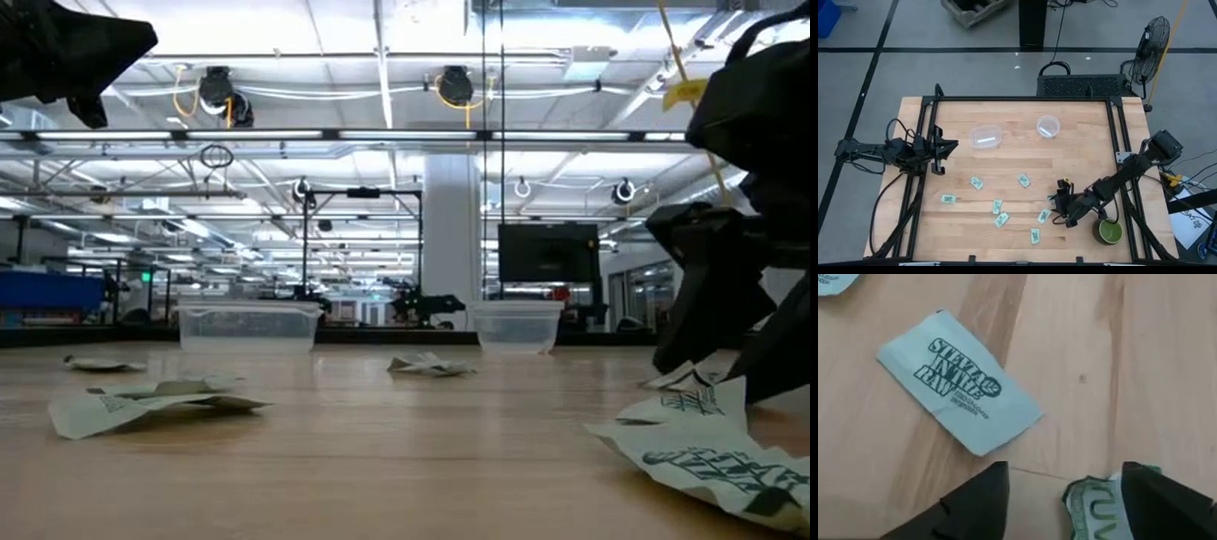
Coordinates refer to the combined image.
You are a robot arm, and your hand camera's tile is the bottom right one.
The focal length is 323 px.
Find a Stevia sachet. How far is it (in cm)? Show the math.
Location: (958, 394)
Edges: (908, 330), (1014, 437)
Size in pixels = sqrt((1014 - 908)^2 + (437 - 330)^2) = 151 px
Real size ≈ 6.1 cm
Distance from the camera = focal length * real size / size in pixels = 323 * 6.1 / 151 = 13.0 cm
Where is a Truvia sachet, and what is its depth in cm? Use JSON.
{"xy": [1100, 538], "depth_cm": 10.8}
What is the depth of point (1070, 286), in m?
0.153
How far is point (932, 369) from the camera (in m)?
0.124
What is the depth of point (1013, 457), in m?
0.117
